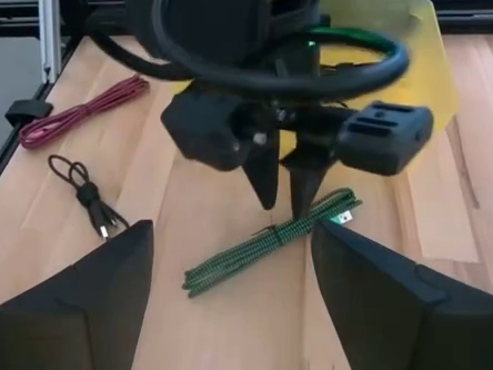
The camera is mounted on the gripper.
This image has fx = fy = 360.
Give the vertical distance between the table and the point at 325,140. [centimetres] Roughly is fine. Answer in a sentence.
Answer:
It's 13 cm up.
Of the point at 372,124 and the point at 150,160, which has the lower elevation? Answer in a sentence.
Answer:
It's the point at 150,160.
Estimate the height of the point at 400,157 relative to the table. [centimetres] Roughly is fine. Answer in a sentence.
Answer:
It's 15 cm up.
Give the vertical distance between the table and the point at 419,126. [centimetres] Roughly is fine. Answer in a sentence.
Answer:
Its height is 15 cm.
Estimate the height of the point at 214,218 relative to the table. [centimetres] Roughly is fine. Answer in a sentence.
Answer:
It's 0 cm up.
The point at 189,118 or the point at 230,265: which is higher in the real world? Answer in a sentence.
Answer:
The point at 189,118 is higher.
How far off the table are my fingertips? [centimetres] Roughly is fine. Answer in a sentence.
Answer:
The drop is 20 cm.
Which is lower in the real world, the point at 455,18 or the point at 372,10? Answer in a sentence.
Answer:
The point at 455,18 is lower.
